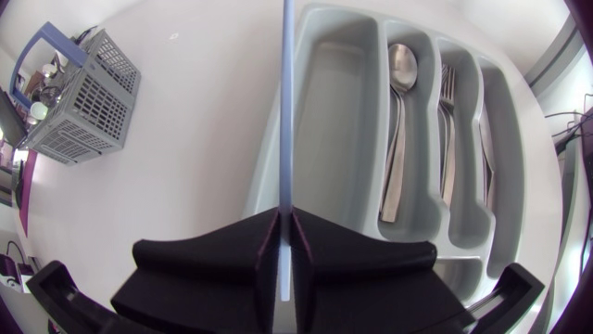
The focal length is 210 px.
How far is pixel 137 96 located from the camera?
263 millimetres

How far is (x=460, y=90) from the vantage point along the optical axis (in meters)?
0.187

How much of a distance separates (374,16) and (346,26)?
0.119 feet

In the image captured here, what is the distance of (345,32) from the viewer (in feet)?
0.702

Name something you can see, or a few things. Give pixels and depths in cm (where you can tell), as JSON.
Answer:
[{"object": "blue utensil", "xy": [286, 110]}, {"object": "spoon", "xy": [398, 121], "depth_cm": 19.4}]

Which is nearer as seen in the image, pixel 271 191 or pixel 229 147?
pixel 271 191

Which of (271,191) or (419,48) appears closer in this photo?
(271,191)

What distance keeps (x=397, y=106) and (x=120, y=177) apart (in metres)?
0.356

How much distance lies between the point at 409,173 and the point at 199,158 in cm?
21.6

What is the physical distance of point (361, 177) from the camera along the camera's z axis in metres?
0.164

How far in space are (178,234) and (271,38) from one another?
0.900 ft

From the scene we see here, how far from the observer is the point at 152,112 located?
0.246m

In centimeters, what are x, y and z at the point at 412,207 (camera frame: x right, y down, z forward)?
(11.5, 4.7, 16.6)

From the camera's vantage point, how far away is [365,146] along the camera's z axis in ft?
0.563

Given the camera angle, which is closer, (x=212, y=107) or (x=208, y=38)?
(x=212, y=107)

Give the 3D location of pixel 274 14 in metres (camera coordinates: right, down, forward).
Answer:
(-0.022, -0.229, 0.285)

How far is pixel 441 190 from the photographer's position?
0.554 ft

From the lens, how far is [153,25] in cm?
34.0
